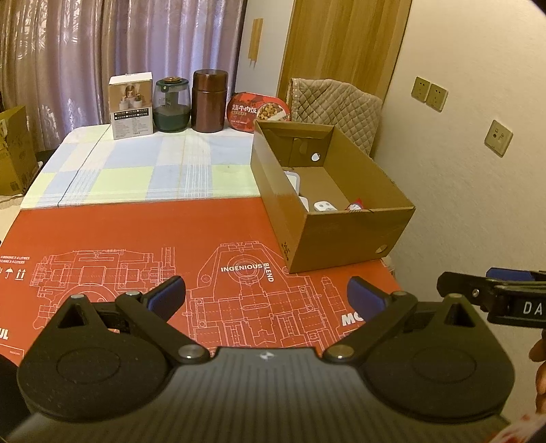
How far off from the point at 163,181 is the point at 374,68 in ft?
2.978

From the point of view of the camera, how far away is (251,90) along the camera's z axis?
1149 mm

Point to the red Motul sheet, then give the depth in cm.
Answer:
[137,232], 42.4 cm

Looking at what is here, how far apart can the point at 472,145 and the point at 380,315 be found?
86.6 centimetres

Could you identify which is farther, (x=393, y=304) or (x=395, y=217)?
(x=395, y=217)

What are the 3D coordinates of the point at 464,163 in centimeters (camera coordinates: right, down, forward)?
(65.9, -17.8, 65.0)

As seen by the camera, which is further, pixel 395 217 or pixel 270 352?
pixel 395 217

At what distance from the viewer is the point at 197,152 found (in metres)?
0.662

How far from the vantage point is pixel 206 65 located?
137.1 cm

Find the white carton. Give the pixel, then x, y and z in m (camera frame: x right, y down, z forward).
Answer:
[131, 106], at (-0.393, -0.323, 0.618)

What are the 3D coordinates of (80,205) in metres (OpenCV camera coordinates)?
(-0.405, -0.025, 0.446)

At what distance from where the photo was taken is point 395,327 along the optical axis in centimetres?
6.9

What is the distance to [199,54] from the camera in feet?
4.233

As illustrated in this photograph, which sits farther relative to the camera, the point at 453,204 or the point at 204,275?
the point at 453,204

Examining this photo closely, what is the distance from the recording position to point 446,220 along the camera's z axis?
29.47 inches

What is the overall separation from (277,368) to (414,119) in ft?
3.463

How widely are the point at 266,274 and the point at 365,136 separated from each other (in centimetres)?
82.0

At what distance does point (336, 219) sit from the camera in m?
0.345

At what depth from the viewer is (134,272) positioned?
14.21 inches
